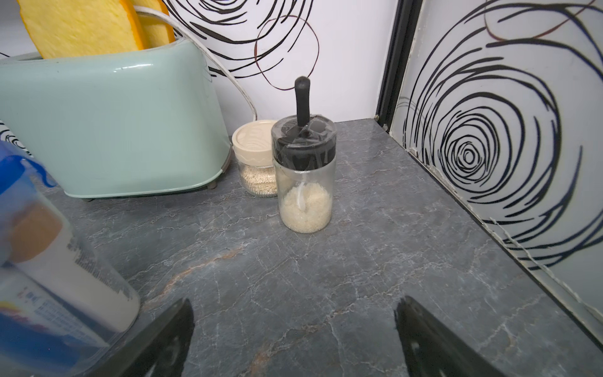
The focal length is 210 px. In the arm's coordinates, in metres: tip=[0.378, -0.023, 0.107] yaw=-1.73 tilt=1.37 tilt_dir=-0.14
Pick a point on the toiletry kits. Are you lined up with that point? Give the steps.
Toiletry kits: at (74, 270)
Where the gripper would land, going straight down: (304, 373)
Gap right in the image: about -0.140 m
Gap up in the image: about 0.028 m
Image right, in the arm's axes = (cos(yaw), sin(yaw)) = (cos(-1.73), sin(-1.73)) = (-0.159, -0.987)
Image up, in the arm's axes = (-sin(yaw), cos(yaw)) = (0.987, -0.159)
Move = gap right * image right + gap up * image up = -0.140 * (-0.159, -0.987) + 0.028 * (0.987, -0.159) = (0.050, 0.134) m
Goal = tip + move = (0.378, -0.023) + (0.050, 0.134) = (0.428, 0.111) m
Distance to move = sqrt(0.050^2 + 0.134^2) = 0.143 m
Lined up (within 0.02 m)? 0.143 >= 0.02, so no
